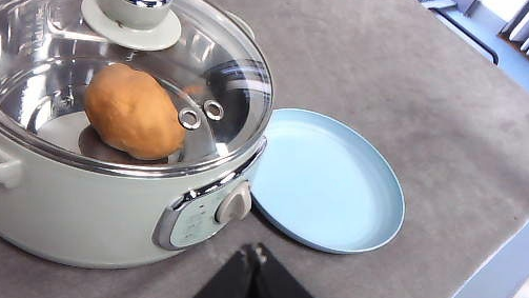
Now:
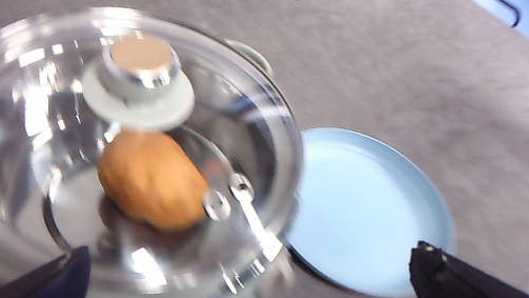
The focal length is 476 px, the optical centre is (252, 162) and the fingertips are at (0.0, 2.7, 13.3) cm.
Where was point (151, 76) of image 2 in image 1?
[146, 2]
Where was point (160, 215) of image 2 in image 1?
[137, 140]
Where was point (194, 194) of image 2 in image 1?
[170, 127]
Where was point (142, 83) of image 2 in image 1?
[136, 3]
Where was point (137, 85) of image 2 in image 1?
[131, 4]
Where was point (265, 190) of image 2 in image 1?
[234, 132]
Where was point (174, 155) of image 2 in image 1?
[156, 91]
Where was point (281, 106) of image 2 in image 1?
[261, 69]
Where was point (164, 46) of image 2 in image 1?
out of view
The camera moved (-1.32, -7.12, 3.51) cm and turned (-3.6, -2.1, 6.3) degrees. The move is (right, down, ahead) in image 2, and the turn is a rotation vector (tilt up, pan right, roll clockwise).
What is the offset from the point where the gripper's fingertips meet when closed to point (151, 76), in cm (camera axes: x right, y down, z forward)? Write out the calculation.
Match in image 1: (146, 2)
Lens distortion: small
Corrected for the turn = (146, 2) rotated by (3.6, 2.1, -6.3) degrees = (143, -19)
Shift in y = -19 − 76 = -95 px
Pixels from centre = -19 − 162 = -181 px
Depth = (focal length × move down − pixels from centre × move ahead) ÷ shift = (476 × (-7.12) − (-181) × 3.51) ÷ (-95) = (-3389.12 − (-635.31)) ÷ (-95) = -2753.81 ÷ (-95) = 29.0 cm
Right of the camera = (x − centre x) × depth ÷ focal length = (151 − 252) × 29.0 ÷ 476 = -6.2 cm
Down from the camera = (y − centre y) × depth ÷ focal length = (76 − 162) × 29.0 ÷ 476 = -5.2 cm
Offset = (right, down, depth) − fingertips = (-6.2, -5.2, 29.0) − (0.0, 2.7, 13.3) = (-6.2, -7.9, 15.7) cm
Is that point where the fingertips would close? no
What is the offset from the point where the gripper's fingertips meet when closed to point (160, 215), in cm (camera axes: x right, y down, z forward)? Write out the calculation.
Match in image 1: (137, 140)
Lens distortion: small
Corrected for the turn = (137, 140) rotated by (3.6, 2.1, -6.3) degrees = (152, 122)
Shift in y = 122 − 215 = -93 px
Pixels from centre = 122 − 162 = -40 px
Depth = (focal length × move down − pixels from centre × move ahead) ÷ shift = (476 × (-7.12) − (-40) × 3.51) ÷ (-93) = (-3389.12 − (-140.4)) ÷ (-93) = -3248.72 ÷ (-93) = 34.9 cm
Right of the camera = (x − centre x) × depth ÷ focal length = (160 − 252) × 34.9 ÷ 476 = -6.7 cm
Down from the camera = (y − centre y) × depth ÷ focal length = (215 − 162) × 34.9 ÷ 476 = 3.9 cm
Offset = (right, down, depth) − fingertips = (-6.7, 3.9, 34.9) − (0.0, 2.7, 13.3) = (-6.7, 1.2, 21.6) cm
Is that point where the fingertips would close? no
